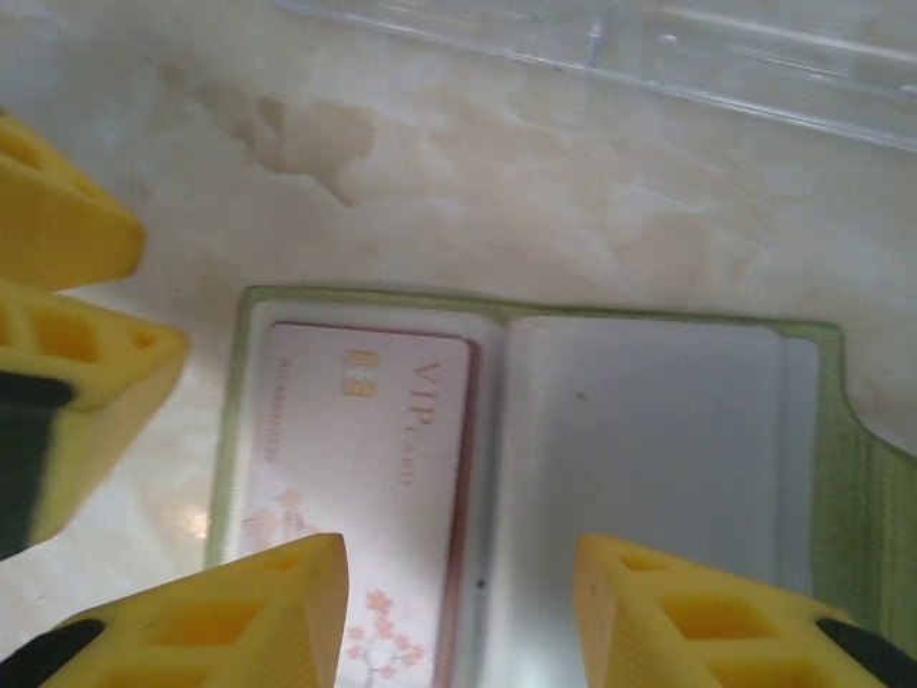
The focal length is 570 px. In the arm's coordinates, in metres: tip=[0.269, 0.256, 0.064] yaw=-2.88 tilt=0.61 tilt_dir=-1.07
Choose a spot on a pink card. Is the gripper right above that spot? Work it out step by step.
Pink card: at (358, 459)
Where the gripper would land: (490, 522)
Offset right in the image ≈ -0.033 m
Offset up in the image ≈ 0.014 m
Image right, in the arm's axes = (cos(yaw), sin(yaw)) = (cos(-2.88), sin(-2.88)) = (-0.966, -0.259)
Image up, in the arm's axes = (-sin(yaw), cos(yaw)) = (0.259, -0.966)
Move = offset right × image right + offset up × image up = -0.033 × (-0.966, -0.259) + 0.014 × (0.259, -0.966) = (0.036, -0.005) m
Target = tip + move = (0.269, 0.256) + (0.036, -0.005) = (0.305, 0.251) m
Length of the move = √(0.036² + (-0.005)²) = 0.036 m
Lined up (within 0.02 m)? 0.036 ≥ 0.02, so no
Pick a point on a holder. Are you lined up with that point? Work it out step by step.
Holder: at (860, 473)
Where the gripper would land: (490, 522)
Offset right in the image ≈ 0.089 m
Offset up in the image ≈ 0.010 m
Image right, in the arm's axes = (cos(yaw), sin(yaw)) = (cos(-2.88), sin(-2.88)) = (-0.966, -0.259)
Image up, in the arm's axes = (-sin(yaw), cos(yaw)) = (0.259, -0.966)
Move = offset right × image right + offset up × image up = 0.089 × (-0.966, -0.259) + 0.010 × (0.259, -0.966) = (-0.083, -0.033) m
Target = tip + move = (0.269, 0.256) + (-0.083, -0.033) = (0.186, 0.223) m
Length of the move = √((-0.083)² + (-0.033)²) = 0.089 m
Lined up (within 0.02 m)? 0.089 ≥ 0.02, so no
